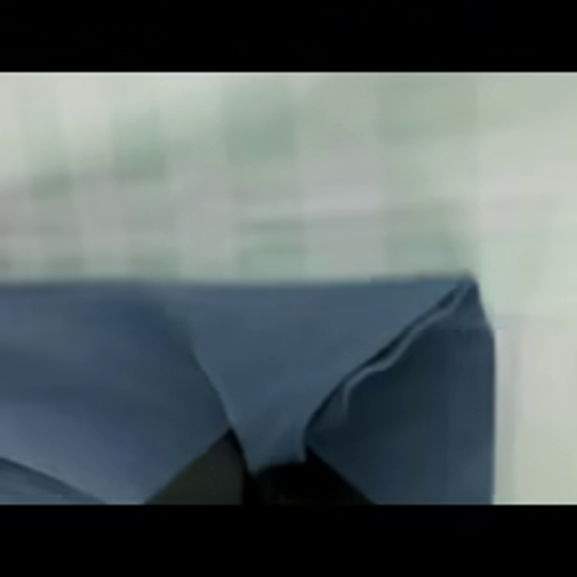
Compute the norm of the vector from the spot at (x=142, y=148) to the spot at (x=539, y=209). (in inches) Return JSON.
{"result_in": 8.0}

Of the spot at (x=83, y=209) and the spot at (x=379, y=209), which lies nearer to the camera? Return JSON.
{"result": "spot at (x=379, y=209)"}

Of the spot at (x=539, y=209) and the spot at (x=294, y=212), which sits deeper in the scene? Return JSON.
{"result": "spot at (x=294, y=212)"}

What's the distance to the spot at (x=459, y=351) from the camera position, in inches? Return JSON.
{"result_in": 9.8}

what's the real distance the spot at (x=459, y=351) to the spot at (x=294, y=212)
(in inches) Return JSON.
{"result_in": 3.9}

Give the depth of the spot at (x=279, y=233) relative to the camera. (in inches) Return JSON.
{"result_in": 11.3}

Depth estimate for the spot at (x=142, y=148), please. (in inches) Return JSON.
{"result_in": 12.8}

Give the 3D distance separating the spot at (x=83, y=209) and the spot at (x=379, y=209). (in inches) Return JSON.
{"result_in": 7.6}

